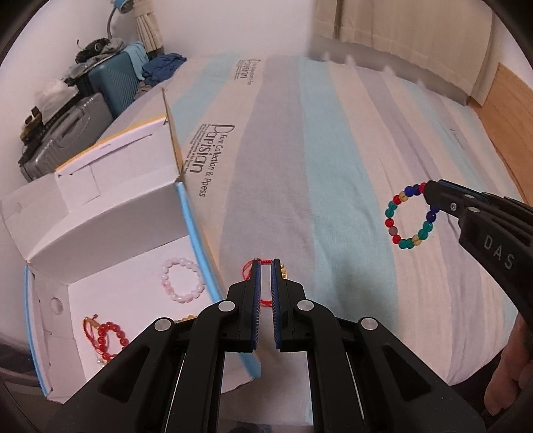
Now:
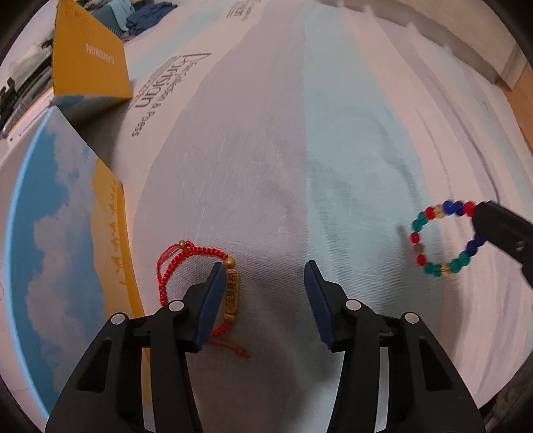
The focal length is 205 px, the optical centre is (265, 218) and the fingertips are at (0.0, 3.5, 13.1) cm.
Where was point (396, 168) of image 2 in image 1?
[361, 211]
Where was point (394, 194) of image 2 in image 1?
[359, 227]
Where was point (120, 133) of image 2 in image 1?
[187, 192]
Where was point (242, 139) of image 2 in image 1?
[275, 202]
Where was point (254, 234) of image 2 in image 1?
[288, 255]
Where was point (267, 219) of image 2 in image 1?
[294, 246]
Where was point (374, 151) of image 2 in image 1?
[349, 203]
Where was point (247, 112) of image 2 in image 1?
[274, 184]
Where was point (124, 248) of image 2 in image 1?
[214, 268]
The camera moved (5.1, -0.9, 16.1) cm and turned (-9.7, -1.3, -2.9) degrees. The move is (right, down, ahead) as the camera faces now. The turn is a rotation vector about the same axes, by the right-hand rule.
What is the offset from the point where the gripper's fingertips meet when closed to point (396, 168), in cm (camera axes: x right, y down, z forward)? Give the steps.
In image 1: (361, 211)
Lens distortion: too large to triangulate
Depth: about 17.9 cm
Right of the camera: about 13.8 cm
Down from the camera: about -5.3 cm
From the fingertips = (right, down, depth) - fingertips = (13.8, -5.3, 17.9) - (0.0, 3.5, 13.1) = (13.8, -8.8, 4.8) cm
Between the fingers? no
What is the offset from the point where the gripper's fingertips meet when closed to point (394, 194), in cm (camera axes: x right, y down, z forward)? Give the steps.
In image 1: (359, 227)
Lens distortion: too large to triangulate
Depth: about 16.6 cm
Right of the camera: about 12.2 cm
Down from the camera: about -2.4 cm
From the fingertips = (right, down, depth) - fingertips = (12.2, -2.4, 16.6) - (0.0, 3.5, 13.1) = (12.2, -5.9, 3.5) cm
Between the fingers? no
